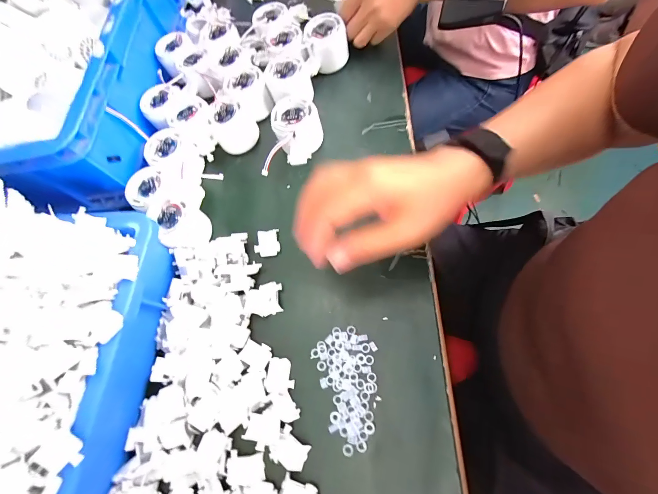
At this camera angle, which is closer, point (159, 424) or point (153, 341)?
point (159, 424)

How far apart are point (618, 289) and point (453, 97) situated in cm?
52.9

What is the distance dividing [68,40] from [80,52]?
3.3cm

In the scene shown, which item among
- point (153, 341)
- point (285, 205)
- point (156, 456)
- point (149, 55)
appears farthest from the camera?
point (149, 55)

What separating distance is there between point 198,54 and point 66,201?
277 millimetres

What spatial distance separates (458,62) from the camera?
61.3 centimetres

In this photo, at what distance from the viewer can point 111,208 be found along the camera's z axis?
410 mm

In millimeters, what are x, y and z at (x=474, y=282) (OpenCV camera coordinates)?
(242, 59, 493)

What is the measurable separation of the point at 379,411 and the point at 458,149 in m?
0.24

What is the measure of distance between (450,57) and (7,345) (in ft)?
2.59

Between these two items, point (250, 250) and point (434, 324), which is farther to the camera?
point (250, 250)

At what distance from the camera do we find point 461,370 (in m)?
0.51

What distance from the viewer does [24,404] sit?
8.67 inches

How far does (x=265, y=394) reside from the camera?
0.939 feet

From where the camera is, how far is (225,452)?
0.27 m

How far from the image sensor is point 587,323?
0.26 metres

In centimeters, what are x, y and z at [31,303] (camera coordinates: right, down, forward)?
(-24.8, 4.7, 24.8)

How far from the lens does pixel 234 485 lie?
0.859 ft

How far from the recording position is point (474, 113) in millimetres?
642

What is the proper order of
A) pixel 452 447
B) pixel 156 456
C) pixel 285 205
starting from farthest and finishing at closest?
pixel 285 205 > pixel 156 456 > pixel 452 447

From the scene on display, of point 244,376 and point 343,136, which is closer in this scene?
point 244,376

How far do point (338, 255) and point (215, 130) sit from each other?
0.893ft

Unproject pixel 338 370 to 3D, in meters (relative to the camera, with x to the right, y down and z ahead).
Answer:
(0.009, 0.118, 0.285)
